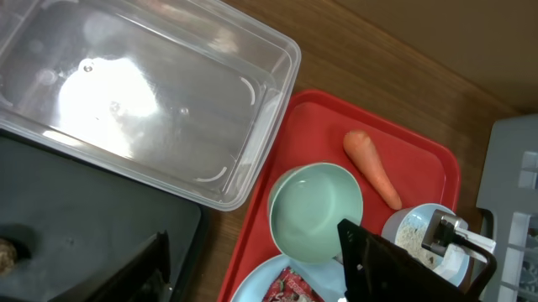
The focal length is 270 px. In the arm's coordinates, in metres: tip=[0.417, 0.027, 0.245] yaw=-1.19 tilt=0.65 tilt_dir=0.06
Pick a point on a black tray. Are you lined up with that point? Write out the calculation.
Black tray: at (84, 209)
Spot straight below the gripper: (227, 215)
Offset right in the picture ≈ -0.152 m
Offset up in the picture ≈ 0.000 m
Picture right, in the arm's axes = (cos(yaw), sin(yaw)) = (cos(-1.19), sin(-1.19)) = (0.372, -0.928)
Picture up, in the arm's axes = (-sin(yaw), cos(yaw)) = (0.928, 0.372)
Move = offset right × picture right + offset up × picture up = -0.152 × (0.372, -0.928) + 0.000 × (0.928, 0.372) = (-0.057, 0.141) m
Target = tip + move = (0.417, 0.027) + (-0.057, 0.141) = (0.360, 0.168) m
Length of the move = √((-0.057)² + 0.141²) = 0.152 m
Lined up (within 0.02 m)? 0.152 ≥ 0.02, so no
